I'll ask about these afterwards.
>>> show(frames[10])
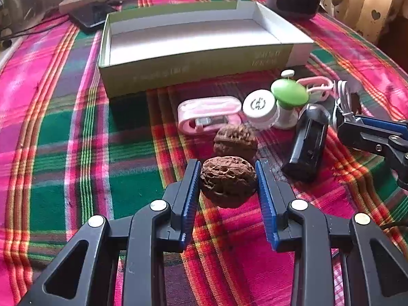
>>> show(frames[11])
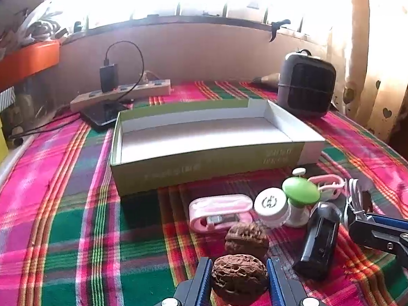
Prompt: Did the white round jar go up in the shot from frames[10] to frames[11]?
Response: no

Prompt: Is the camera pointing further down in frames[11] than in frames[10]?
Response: no

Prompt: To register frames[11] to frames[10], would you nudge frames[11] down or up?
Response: up

